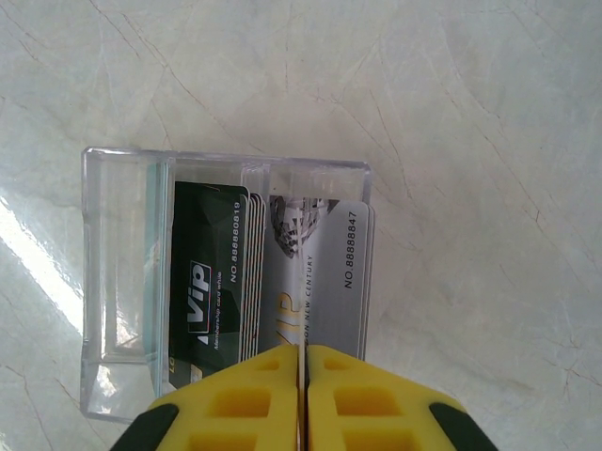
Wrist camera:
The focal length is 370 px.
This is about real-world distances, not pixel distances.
Any idea how far point (x=227, y=36) is from point (x=124, y=270)? 12.1 centimeters.
Any idea how far point (x=576, y=320) is from point (x=325, y=120)? 17.0 centimeters.
Any idea how far point (x=349, y=377) is from point (x=381, y=194)? 12.4 centimeters.
Which is nearer to us in this shot, point (x=349, y=377) or point (x=227, y=36)? Point (x=349, y=377).
What depth does the camera see point (x=381, y=194) at? 18.2 centimeters.
What distance separates point (x=124, y=270) from the camera? 17.8 centimeters.
